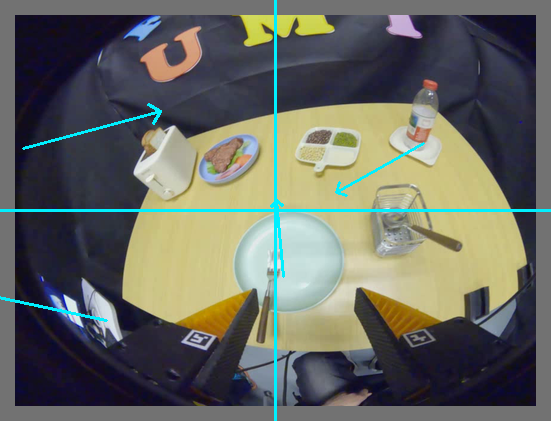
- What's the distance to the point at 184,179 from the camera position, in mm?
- About 505 millimeters
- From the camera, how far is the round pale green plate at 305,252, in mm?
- About 324 millimeters
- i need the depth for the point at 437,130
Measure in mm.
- About 386 millimeters
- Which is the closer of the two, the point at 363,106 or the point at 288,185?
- The point at 288,185
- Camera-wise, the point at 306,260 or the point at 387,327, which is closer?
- The point at 387,327
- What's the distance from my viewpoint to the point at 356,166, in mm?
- About 404 millimeters
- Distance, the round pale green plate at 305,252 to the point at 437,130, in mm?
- About 583 millimeters
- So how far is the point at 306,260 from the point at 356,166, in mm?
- About 266 millimeters
